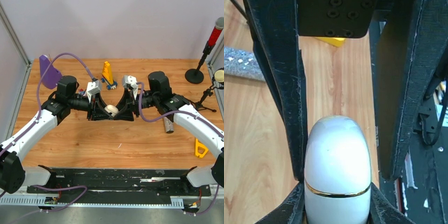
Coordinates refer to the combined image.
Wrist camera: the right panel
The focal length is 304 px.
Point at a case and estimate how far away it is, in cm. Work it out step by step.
Position in the image: (337, 183)
Edges: (304, 184), (371, 184)
Apparent span = 371 − 304 = 67 px
Actual span ≈ 2.3 cm
Distance from the camera = focal length × actual span ÷ apparent span = 304 × 2.3 ÷ 67 = 10.4 cm
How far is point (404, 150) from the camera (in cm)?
13.2
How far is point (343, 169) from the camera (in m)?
0.099
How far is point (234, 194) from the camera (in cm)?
37.8
